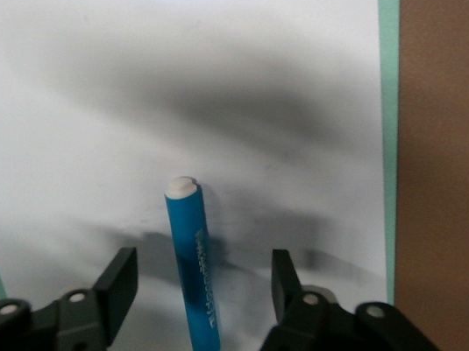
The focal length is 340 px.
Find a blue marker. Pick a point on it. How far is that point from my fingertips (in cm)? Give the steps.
Where the fingertips would meet: at (207, 265), depth: about 16.4 cm
Blue marker: at (192, 255), depth: about 16.1 cm
Forward = object depth - fingertip depth = 16.1 - 16.4 = -0.3 cm
Right of the fingertips: about -0.7 cm
Down from the fingertips: about -0.6 cm
Distance = sqrt(forward^2 + right^2 + down^2) = sqrt((-0.3)^2 + (-0.7)^2 + (-0.6)^2) = 1.0 cm
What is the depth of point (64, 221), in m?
0.18
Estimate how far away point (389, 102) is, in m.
0.15
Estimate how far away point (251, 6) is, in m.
0.14
